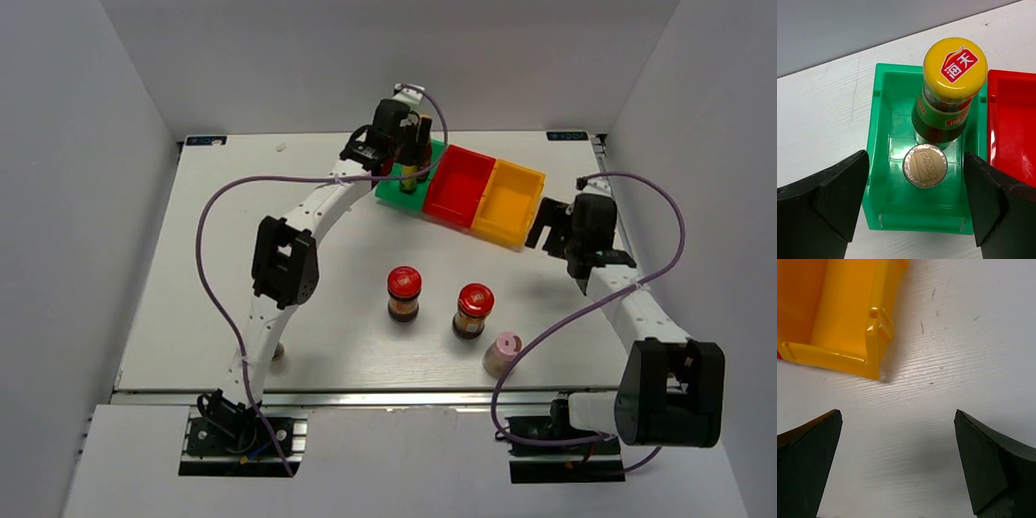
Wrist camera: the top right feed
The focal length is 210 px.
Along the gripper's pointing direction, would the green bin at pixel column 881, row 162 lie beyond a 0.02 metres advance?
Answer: Yes.
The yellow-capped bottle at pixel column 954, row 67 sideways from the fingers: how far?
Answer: Right by 0.021 metres.
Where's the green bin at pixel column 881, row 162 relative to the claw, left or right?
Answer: Left.
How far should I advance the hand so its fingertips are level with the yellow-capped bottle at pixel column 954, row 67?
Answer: 0.007 metres.
